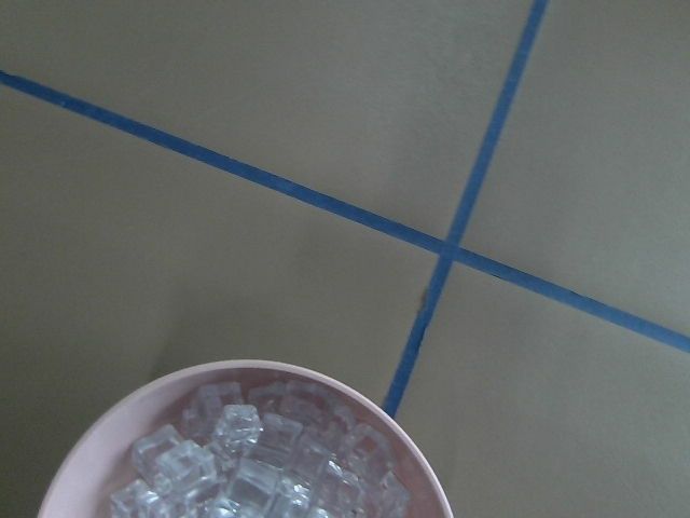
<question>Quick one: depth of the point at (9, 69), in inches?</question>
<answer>Depth: 14.1 inches.</answer>
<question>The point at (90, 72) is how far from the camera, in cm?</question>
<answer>Around 35.7 centimetres.</answer>
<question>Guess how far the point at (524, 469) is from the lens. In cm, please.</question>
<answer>Its depth is about 33.0 centimetres.</answer>
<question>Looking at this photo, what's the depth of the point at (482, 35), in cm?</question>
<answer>Somewhere near 36.0 centimetres.</answer>
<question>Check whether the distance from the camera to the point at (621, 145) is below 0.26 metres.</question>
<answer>no</answer>
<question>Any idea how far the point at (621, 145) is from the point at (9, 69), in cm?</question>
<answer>Close to 44.2 centimetres.</answer>
